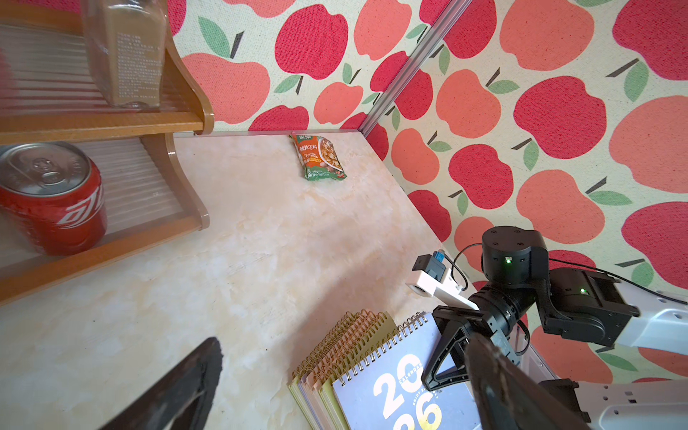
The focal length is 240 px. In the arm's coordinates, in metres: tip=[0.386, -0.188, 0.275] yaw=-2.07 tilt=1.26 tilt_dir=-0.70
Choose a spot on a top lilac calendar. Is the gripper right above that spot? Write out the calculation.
Top lilac calendar: pixel (390, 395)
Going straight down, the gripper lands at: (212, 407)
Gap right in the picture: about 0.169 m
Gap up in the picture: about 0.010 m
Picture right, in the arm's axes = (cos(yaw), sin(yaw)) = (cos(-2.07), sin(-2.07)) = (-0.479, -0.878)
Picture up, in the arm's axes = (-sin(yaw), cos(yaw)) = (0.878, -0.479)
Move = gap right * picture right + gap up * picture up = 0.169 * (-0.479, -0.878) + 0.010 * (0.878, -0.479) = (-0.072, -0.153) m
Goal = tip + move = (0.386, -0.188) + (-0.072, -0.153) = (0.314, -0.341) m
Length of the move = sqrt((-0.072)^2 + (-0.153)^2) = 0.169 m
Lined up (within 0.02 m)? 0.169 >= 0.02, so no
